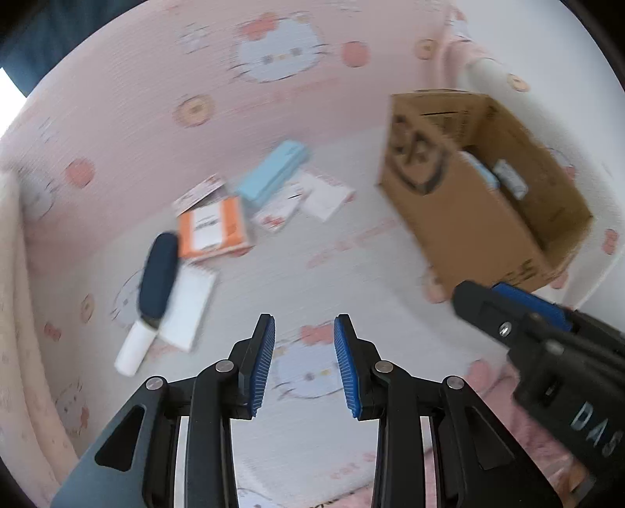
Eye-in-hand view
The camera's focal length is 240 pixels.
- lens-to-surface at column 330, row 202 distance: 413 mm
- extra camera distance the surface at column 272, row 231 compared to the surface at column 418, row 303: 65 mm
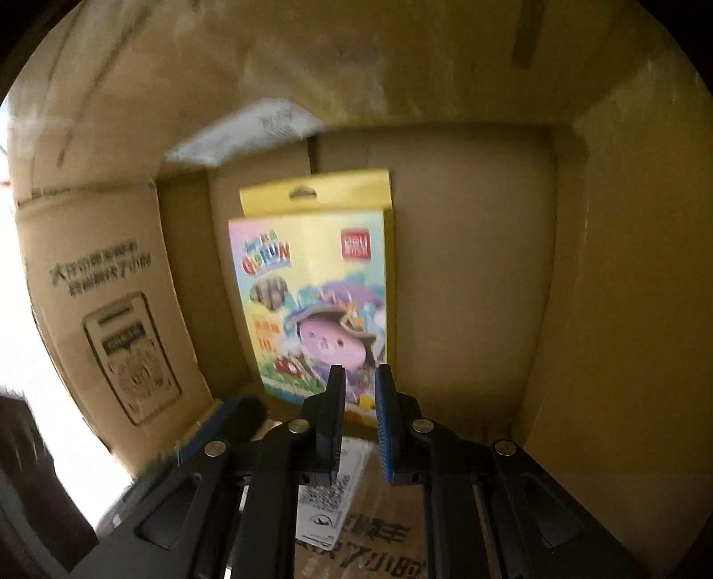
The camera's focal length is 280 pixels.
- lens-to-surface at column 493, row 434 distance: 185 mm
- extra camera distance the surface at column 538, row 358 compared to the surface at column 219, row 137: 65 mm
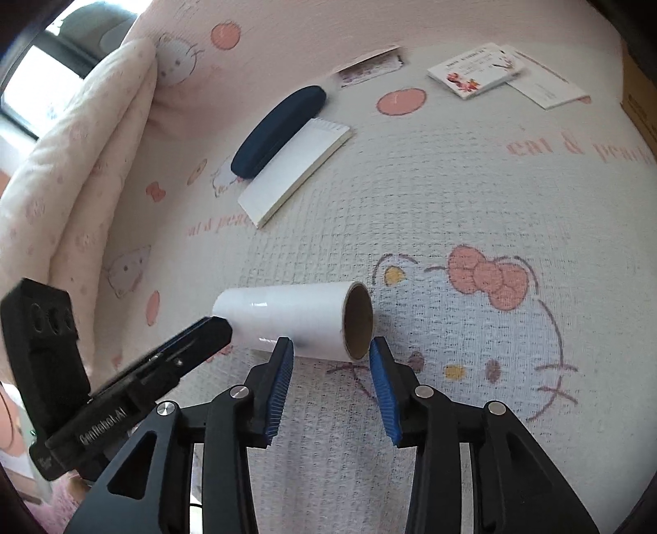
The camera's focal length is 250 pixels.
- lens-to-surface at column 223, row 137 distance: 424 mm
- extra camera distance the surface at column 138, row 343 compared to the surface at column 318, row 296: 194 mm
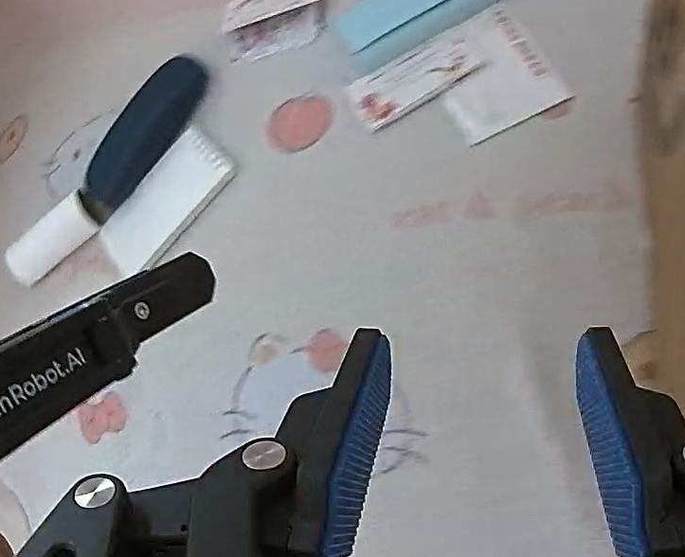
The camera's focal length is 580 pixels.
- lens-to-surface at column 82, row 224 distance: 490 mm
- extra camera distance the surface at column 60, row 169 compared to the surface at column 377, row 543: 207 mm
